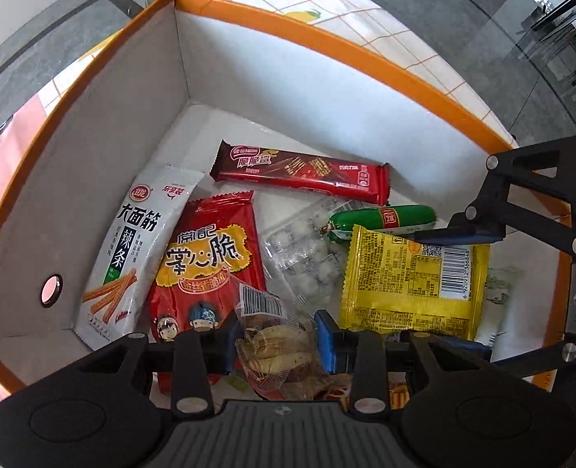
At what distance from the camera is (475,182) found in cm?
17.7

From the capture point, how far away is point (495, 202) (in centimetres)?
11.4

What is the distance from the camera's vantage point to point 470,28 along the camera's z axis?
100.0cm

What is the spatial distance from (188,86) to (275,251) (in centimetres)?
14.6

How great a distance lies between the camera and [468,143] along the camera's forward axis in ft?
0.491

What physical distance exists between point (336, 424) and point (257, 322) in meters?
0.081

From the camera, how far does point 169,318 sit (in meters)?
0.169

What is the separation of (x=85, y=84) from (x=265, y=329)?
14.3 centimetres

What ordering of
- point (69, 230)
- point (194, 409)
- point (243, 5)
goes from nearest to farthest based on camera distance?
point (194, 409) → point (243, 5) → point (69, 230)

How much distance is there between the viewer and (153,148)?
0.207m

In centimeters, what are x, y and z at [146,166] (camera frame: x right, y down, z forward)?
(-10.4, -5.0, 20.2)

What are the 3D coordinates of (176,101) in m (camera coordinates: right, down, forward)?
(-0.084, -0.103, 0.206)

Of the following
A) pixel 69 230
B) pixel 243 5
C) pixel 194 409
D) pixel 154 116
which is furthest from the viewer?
pixel 154 116

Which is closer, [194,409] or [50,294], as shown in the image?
[194,409]

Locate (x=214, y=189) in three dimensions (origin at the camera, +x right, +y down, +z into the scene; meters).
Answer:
(-0.053, -0.033, 0.214)

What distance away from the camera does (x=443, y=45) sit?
90.5 cm

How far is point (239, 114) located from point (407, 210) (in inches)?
5.84

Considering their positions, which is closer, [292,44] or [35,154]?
[35,154]

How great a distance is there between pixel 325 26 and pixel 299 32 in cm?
19.1

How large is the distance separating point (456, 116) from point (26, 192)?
21.6cm

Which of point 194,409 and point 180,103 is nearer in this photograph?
point 194,409

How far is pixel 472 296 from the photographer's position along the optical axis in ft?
0.491

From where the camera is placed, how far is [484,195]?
124 millimetres
